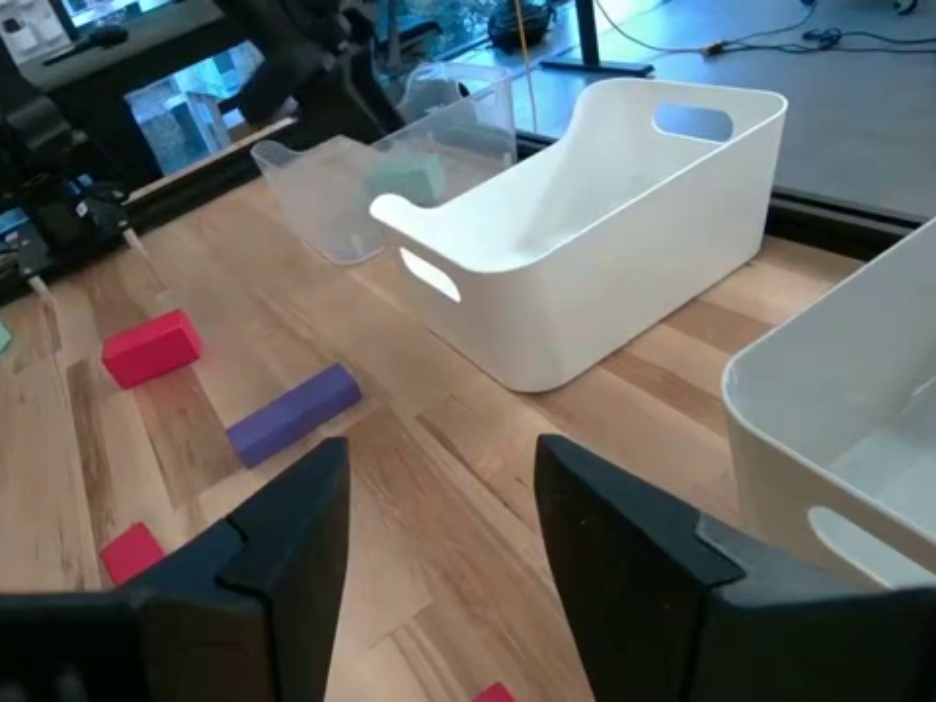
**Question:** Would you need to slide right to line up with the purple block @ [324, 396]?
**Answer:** no

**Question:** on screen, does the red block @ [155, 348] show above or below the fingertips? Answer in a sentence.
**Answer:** The red block @ [155, 348] appears above the fingertips in the photo.

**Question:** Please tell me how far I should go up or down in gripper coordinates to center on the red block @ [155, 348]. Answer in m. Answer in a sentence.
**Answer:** In the gripper's frame, the vertical correction needed to align with the red block @ [155, 348] is 0.096 meters down.

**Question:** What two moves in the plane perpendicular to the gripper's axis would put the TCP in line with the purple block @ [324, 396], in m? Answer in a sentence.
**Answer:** To line the gripper up with the purple block @ [324, 396] in its own frame, it should move 0.048 meters to the left and 0.092 meters down.

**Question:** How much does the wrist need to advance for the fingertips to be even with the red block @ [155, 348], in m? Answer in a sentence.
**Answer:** The forward offset of the red block @ [155, 348] from the gripper's fingertips along the gripper's axis is 0.317 meters.

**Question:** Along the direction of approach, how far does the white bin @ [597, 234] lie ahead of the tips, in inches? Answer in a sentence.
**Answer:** Along the gripper's pointing direction, the white bin @ [597, 234] lies ahead of the fingertips by 7.1 inches.

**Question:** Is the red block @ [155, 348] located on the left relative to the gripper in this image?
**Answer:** yes

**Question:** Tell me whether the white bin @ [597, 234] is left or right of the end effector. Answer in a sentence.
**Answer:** With the gripper as reference, the white bin @ [597, 234] sits to the right.

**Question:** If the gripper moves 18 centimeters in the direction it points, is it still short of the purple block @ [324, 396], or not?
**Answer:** yes

